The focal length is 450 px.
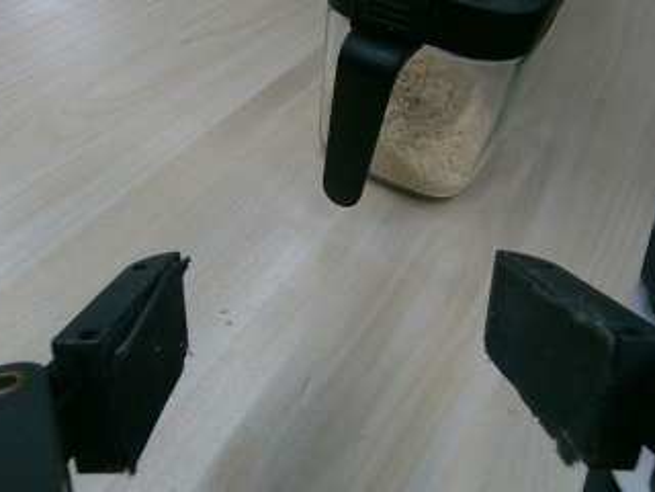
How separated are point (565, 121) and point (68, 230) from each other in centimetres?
24.4

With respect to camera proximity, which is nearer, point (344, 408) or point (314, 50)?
point (344, 408)

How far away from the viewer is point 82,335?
0.208 ft

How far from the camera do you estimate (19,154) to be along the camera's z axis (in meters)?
0.195

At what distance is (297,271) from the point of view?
168 millimetres

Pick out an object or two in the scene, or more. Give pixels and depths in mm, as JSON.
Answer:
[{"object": "jar", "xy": [426, 105], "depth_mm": 159}]

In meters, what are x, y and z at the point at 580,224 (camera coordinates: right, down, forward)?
(0.107, -0.009, 0.194)

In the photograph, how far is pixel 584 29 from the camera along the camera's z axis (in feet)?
0.995

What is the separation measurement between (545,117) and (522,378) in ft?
0.626

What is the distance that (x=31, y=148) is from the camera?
198mm

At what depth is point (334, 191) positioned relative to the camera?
0.522 ft

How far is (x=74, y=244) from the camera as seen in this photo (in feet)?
0.548

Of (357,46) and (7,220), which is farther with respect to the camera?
(7,220)

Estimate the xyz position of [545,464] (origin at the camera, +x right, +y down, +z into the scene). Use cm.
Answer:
(6.4, 6.5, 13.4)

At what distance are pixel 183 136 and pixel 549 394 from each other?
18.6 cm

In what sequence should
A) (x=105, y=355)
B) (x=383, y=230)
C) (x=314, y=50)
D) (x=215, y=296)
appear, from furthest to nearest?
(x=314, y=50) → (x=383, y=230) → (x=215, y=296) → (x=105, y=355)

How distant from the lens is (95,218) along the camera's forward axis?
0.578 ft

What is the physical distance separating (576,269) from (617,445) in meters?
0.122
